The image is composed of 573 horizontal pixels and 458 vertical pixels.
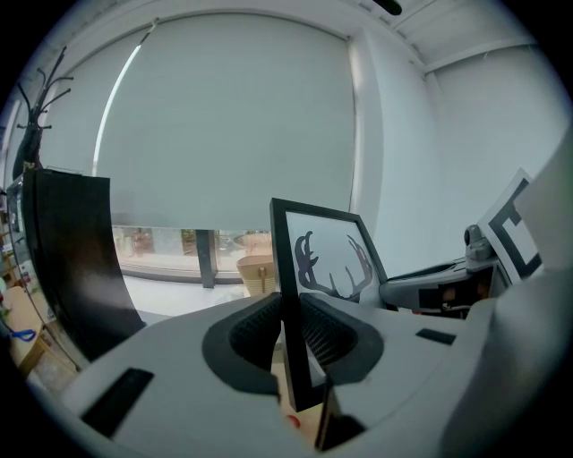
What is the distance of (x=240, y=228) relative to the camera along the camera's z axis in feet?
2.14

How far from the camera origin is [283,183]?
2.188 feet

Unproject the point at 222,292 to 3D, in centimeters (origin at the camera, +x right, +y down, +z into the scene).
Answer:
(-37.7, 37.8, 70.7)

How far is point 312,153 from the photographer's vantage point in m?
0.67

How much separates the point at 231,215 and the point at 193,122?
50.5 cm

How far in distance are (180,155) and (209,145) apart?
0.486 ft

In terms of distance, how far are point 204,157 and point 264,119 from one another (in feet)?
1.16

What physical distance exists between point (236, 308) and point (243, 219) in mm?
607

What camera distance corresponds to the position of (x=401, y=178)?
631 millimetres

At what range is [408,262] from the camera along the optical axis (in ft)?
1.94

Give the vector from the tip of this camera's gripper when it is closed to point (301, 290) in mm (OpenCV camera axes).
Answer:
(6, 6, 11)

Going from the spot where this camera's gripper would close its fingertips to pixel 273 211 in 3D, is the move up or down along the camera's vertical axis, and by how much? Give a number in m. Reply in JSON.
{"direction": "up", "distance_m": 0.072}

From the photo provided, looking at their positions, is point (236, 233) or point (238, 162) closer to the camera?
point (238, 162)

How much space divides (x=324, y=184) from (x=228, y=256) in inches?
30.67

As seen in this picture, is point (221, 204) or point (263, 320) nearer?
point (263, 320)

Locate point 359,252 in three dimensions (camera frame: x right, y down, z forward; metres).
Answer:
(0.094, 0.032, 0.160)

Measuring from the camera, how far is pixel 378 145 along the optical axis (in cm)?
60.8

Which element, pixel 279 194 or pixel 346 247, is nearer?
pixel 346 247

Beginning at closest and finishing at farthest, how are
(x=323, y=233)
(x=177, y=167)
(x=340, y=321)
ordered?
(x=340, y=321) < (x=323, y=233) < (x=177, y=167)

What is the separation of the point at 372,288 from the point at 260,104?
85.0cm

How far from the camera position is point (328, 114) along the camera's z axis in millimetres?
644

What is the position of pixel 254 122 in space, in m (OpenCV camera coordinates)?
(-0.157, -0.526, 0.559)

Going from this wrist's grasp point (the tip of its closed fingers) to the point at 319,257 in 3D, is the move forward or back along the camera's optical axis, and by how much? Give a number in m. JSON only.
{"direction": "forward", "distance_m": 0.031}

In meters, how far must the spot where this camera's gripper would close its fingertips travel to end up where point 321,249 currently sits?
0.06

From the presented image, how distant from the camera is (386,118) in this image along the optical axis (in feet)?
1.77

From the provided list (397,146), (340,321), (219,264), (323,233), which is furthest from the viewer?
(219,264)

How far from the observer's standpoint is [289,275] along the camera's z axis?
0.12 meters
